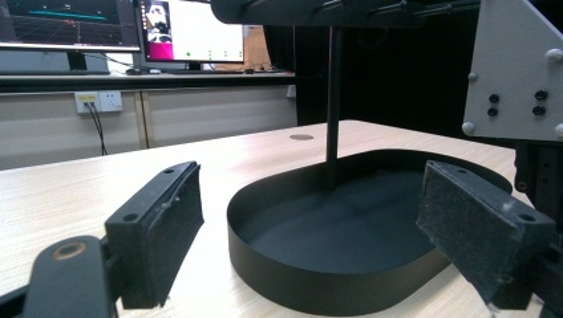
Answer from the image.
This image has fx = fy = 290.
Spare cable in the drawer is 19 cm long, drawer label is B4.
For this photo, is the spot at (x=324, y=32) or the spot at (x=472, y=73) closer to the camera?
the spot at (x=472, y=73)
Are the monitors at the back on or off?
On.
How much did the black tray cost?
Can't tell from a photo.
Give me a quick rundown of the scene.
A black, round-ended tray with a thin upright post sits on a light wood-look table, with dark gripper fingers on either side of the view. Behind it there's another desk with two lit monitors, and a wall socket with cables plugged in below. The right side of the background is mostly black.
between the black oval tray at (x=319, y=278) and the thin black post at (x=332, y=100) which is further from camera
Probably the thin black post.
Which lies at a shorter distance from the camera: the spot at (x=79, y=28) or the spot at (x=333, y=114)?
The spot at (x=333, y=114) is nearer the lens.
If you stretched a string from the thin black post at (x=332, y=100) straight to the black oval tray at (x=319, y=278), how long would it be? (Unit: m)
About 0.189 m, straight-line.
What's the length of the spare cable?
19 cm
